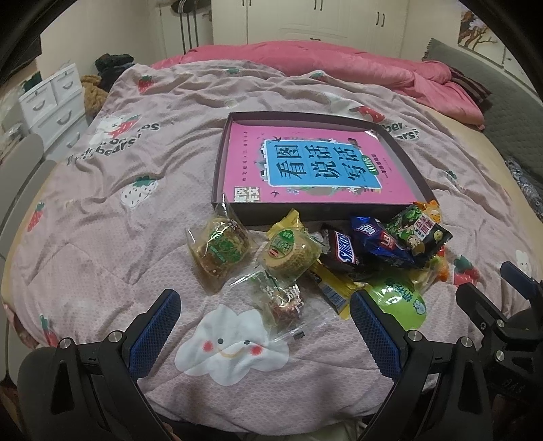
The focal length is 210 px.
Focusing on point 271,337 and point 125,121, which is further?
point 125,121

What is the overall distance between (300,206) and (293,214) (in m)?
0.01

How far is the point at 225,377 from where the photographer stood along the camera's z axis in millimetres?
144

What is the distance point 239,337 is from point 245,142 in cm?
28.0

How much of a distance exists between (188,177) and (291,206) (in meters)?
0.14

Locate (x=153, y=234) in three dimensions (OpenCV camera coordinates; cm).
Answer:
(-12.2, 0.2, 20.0)

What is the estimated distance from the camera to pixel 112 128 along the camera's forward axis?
13.84 inches

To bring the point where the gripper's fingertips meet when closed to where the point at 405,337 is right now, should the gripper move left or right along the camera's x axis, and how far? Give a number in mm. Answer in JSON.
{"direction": "right", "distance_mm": 54}

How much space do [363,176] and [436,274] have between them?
177 millimetres

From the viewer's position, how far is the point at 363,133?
1.165ft

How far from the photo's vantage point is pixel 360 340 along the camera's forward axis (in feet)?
0.53

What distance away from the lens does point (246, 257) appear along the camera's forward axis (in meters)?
0.20

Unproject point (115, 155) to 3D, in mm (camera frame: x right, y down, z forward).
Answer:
(-276, -140, 288)

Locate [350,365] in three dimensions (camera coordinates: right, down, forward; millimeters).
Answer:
(75, 120, 150)

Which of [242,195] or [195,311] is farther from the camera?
[242,195]

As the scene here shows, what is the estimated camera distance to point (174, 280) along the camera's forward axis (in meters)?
0.18

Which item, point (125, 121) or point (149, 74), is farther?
point (149, 74)

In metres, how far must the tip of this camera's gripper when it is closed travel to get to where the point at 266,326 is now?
0.06

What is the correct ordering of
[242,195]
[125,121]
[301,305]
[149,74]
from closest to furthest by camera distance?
1. [301,305]
2. [242,195]
3. [125,121]
4. [149,74]

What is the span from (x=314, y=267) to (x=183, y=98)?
0.45 m

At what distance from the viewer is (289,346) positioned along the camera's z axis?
0.16 meters

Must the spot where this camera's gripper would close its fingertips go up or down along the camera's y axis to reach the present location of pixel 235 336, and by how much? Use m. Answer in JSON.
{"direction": "down", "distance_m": 0.054}

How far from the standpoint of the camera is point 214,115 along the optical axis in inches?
14.14

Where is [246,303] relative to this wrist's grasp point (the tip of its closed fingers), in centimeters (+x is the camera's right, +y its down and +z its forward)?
(-1.9, 2.9, 4.9)

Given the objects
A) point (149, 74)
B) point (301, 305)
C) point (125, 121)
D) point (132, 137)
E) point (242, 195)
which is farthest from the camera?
point (149, 74)

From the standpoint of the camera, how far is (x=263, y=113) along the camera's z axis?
1.098 ft

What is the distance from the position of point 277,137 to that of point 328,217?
7.27 inches
